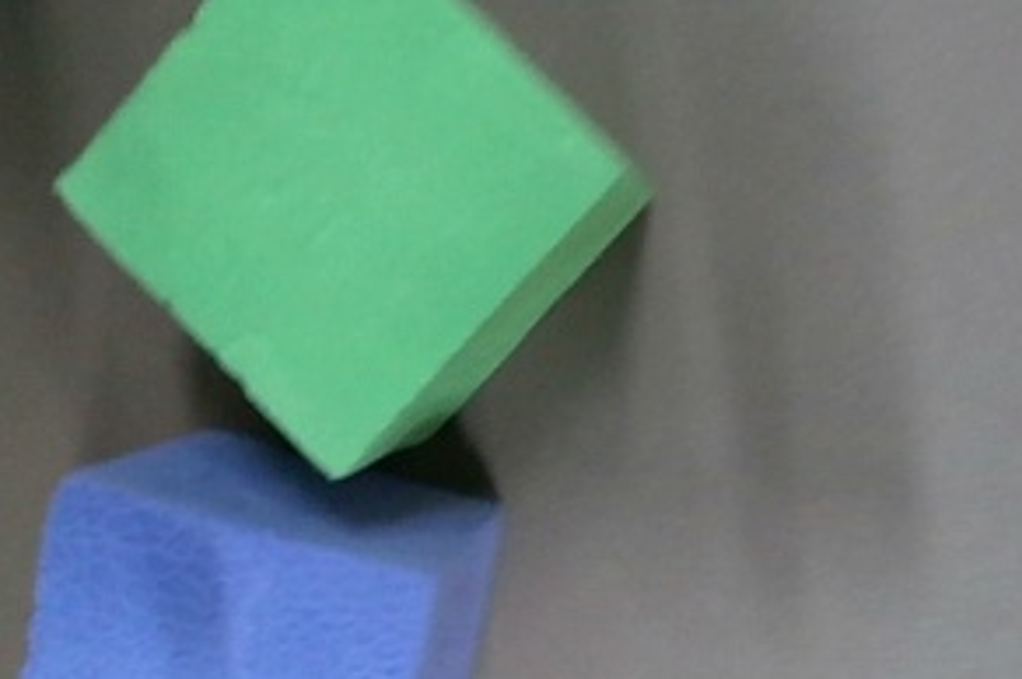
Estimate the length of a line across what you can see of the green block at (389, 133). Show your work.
Real size ≈ 6.0 cm
Endpoints: (191, 334), (496, 25)
Size in pixels = √((496 − 191)² + (334 − 25)²) = 434 px
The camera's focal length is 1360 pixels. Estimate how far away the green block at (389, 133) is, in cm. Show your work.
Depth = focal length × real size ÷ size in pixels = 1360 × 6.0 ÷ 434 = 18.8 cm
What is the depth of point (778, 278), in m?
0.243
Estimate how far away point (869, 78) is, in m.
0.238
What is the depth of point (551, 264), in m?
0.194
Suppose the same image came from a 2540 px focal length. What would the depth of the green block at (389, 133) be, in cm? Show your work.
Depth = focal length × real size ÷ size in pixels = 2540 × 6.0 ÷ 434 = 35.1 cm
